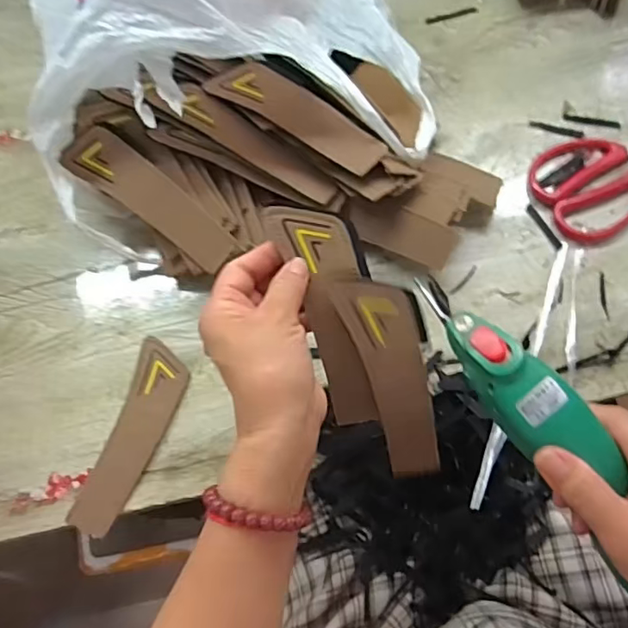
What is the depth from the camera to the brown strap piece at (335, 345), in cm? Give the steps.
Edge pixels: (299, 208), (378, 419)
Real span across the view ≈ 14.9 cm
Apparent span = √((378 - 299)² + (419 - 208)²) = 225 px
Focal length ≈ 560 px
Distance from the camera = focal length × real span / apparent span = 560 × 14.9 / 225 = 37.1 cm
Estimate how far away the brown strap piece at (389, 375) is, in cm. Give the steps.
Edge pixels: (364, 280), (433, 473)
Real span across the view ≈ 14.2 cm
Apparent span = √((433 - 364)² + (473 - 280)²) = 205 px
Distance from the camera = focal length × real span / apparent span = 560 × 14.2 / 205 = 38.8 cm
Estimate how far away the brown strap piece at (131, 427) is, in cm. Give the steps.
Edge pixels: (171, 350), (89, 538)
Real span across the view ≈ 16.2 cm
Apparent span = √((171 - 89)² + (538 - 350)²) = 205 px
Distance from the camera = focal length × real span / apparent span = 560 × 16.2 / 205 = 44.3 cm
